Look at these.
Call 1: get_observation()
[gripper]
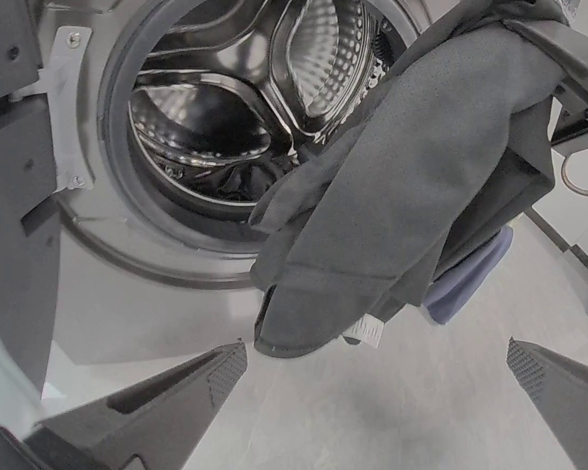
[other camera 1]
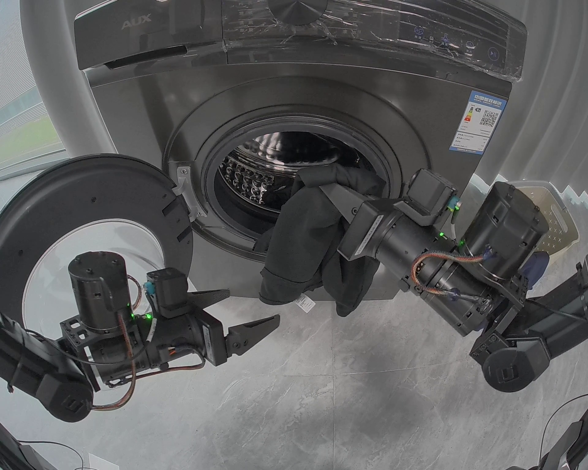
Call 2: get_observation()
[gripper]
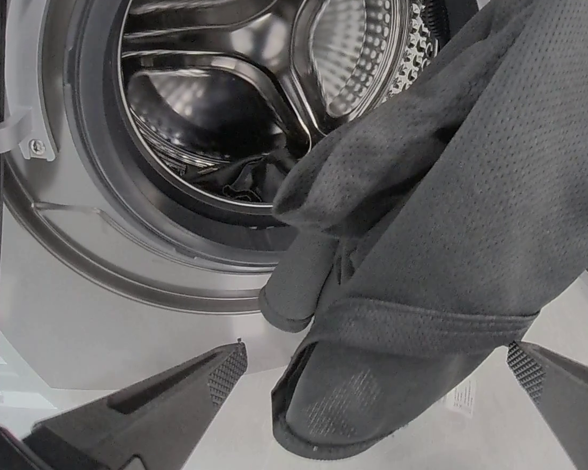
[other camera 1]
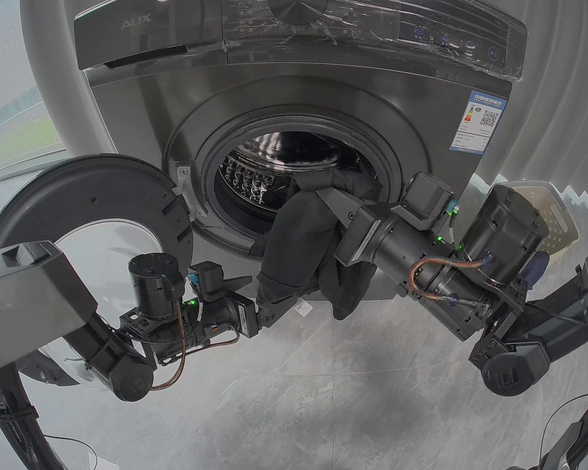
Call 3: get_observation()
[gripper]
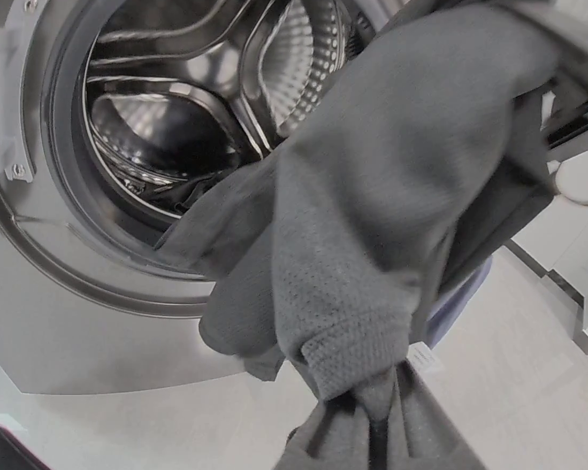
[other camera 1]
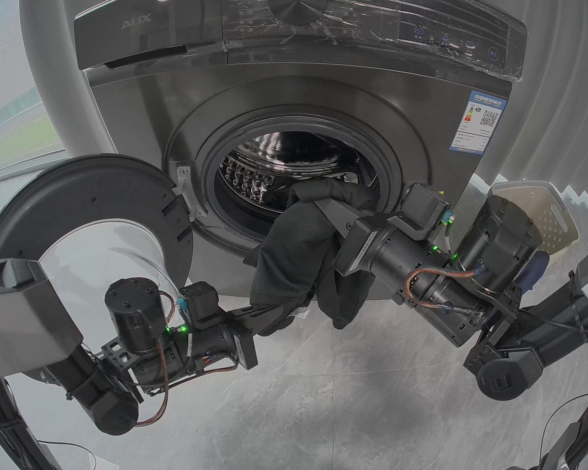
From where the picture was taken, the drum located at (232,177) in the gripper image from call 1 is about 18.3in away.
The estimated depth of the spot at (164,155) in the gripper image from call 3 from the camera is 20.8in.
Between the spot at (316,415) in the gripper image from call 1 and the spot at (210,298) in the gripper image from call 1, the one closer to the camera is the spot at (210,298) in the gripper image from call 1.
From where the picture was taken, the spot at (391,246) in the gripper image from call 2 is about 2.9in away.
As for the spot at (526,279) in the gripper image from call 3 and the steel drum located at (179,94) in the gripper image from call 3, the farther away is the spot at (526,279) in the gripper image from call 3.
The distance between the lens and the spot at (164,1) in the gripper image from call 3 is 12.7in.
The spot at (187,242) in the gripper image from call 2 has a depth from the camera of 9.2in.
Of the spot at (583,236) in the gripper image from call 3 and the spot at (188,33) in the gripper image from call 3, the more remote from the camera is the spot at (583,236) in the gripper image from call 3.
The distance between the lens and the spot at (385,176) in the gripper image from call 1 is 5.0in.
